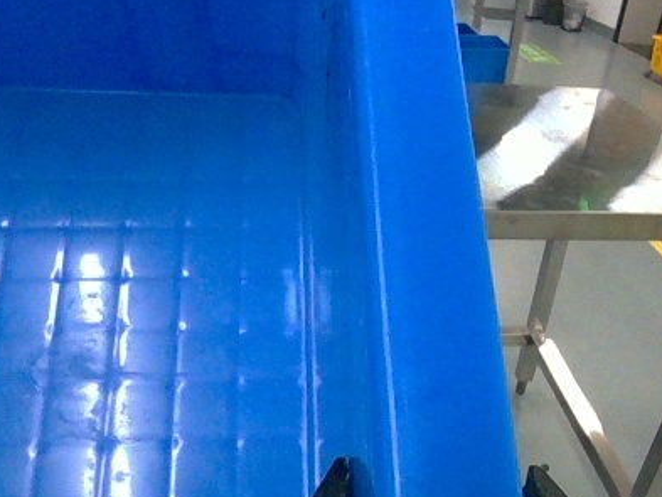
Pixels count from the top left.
What is the depth value of pixel (x=135, y=90)? (in cm) 29.0 centimetres.
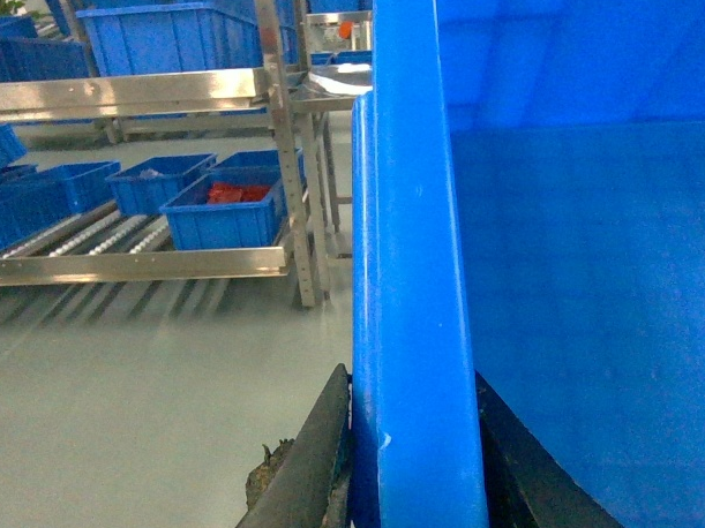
What is the depth value of pixel (x=497, y=247)? (in cm) 25.8 centimetres.
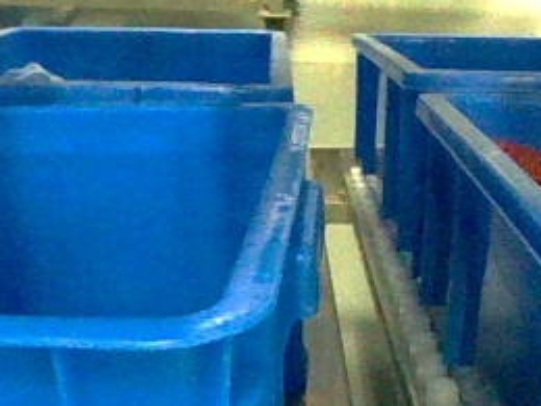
What is the depth value of pixel (x=467, y=282)? (in cm) 53.3 centimetres.
